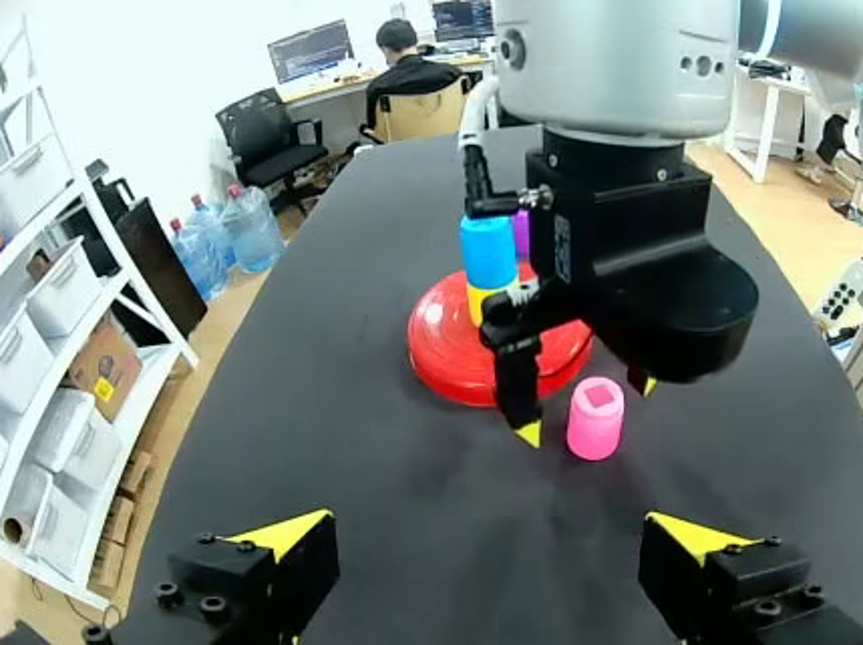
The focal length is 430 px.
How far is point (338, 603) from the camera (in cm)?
24.6
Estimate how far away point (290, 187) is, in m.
2.30
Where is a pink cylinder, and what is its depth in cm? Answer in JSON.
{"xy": [594, 431], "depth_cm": 28.1}
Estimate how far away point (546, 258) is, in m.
0.20
